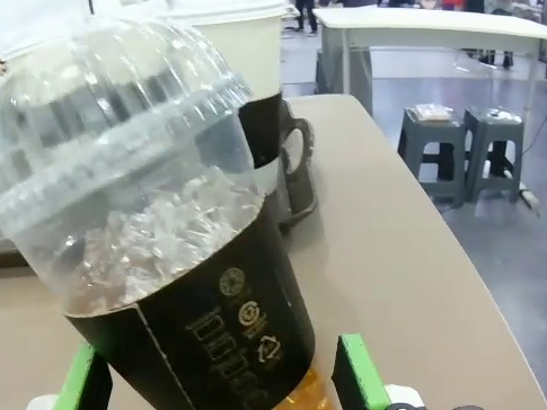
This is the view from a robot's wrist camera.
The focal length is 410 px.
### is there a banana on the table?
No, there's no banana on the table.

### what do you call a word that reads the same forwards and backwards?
a palindrome

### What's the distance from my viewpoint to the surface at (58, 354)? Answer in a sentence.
Relative to the camera, the surface at (58, 354) sits at a depth of 8.9 inches.

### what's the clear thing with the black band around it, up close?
a plastic drink cup

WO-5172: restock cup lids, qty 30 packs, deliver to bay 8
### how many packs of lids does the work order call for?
30 packs

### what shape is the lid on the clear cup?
It's a rounded dome.

